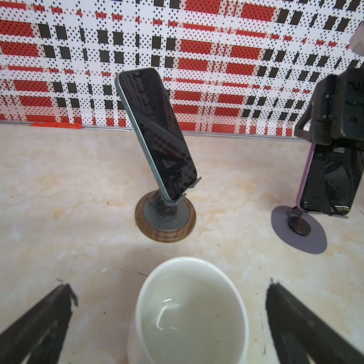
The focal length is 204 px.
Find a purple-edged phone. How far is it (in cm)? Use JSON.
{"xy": [330, 180], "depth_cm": 26.1}
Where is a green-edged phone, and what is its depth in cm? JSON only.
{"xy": [157, 132], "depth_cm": 24.1}
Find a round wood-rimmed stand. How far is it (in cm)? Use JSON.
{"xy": [165, 221], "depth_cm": 29.6}
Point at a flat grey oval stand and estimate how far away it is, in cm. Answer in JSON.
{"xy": [297, 228], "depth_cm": 32.1}
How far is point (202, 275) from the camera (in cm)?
17.3
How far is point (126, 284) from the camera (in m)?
0.240
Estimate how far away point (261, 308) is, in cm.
23.6
